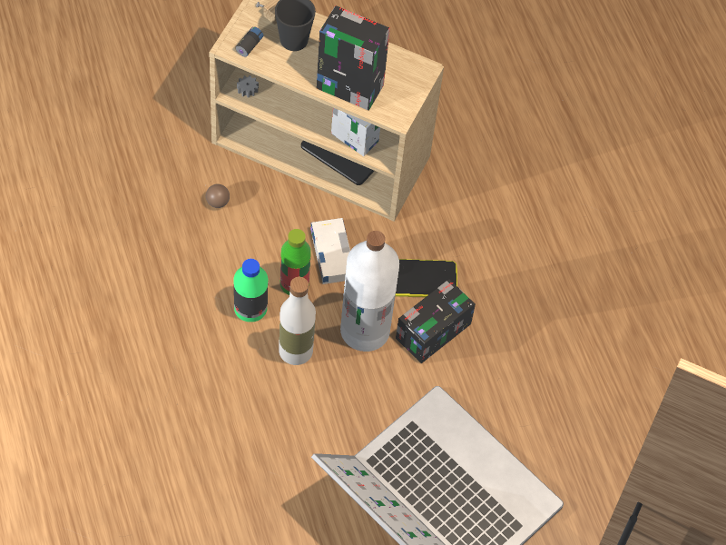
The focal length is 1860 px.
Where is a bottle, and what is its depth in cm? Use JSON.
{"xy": [250, 292], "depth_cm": 319.8}
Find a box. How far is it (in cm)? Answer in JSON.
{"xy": [330, 249], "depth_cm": 334.0}
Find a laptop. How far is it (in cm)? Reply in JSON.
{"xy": [444, 480], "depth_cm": 313.9}
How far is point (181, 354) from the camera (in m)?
3.247
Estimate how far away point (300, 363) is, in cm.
324.7
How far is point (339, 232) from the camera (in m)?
3.359
